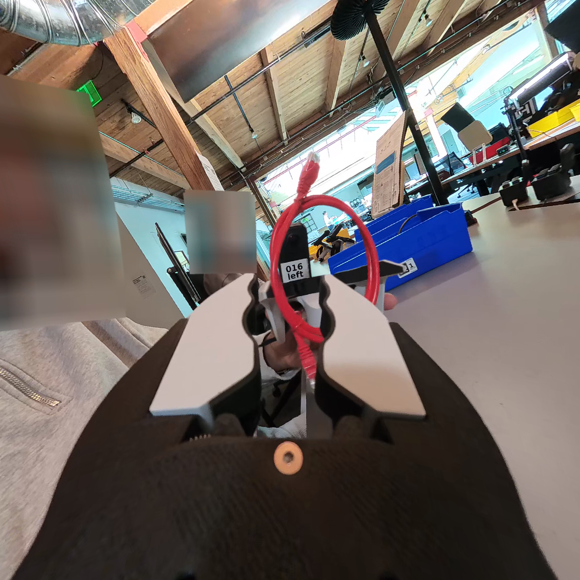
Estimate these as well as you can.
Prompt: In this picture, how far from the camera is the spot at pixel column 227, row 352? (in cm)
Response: 8.0 cm

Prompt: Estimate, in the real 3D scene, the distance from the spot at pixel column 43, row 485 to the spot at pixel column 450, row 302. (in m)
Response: 0.485 m

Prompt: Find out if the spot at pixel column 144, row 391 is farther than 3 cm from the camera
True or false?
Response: True

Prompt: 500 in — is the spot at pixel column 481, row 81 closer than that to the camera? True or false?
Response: True

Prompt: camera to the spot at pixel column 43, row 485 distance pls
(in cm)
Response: 18.8 cm

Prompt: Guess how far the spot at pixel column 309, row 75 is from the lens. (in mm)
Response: 4419 mm

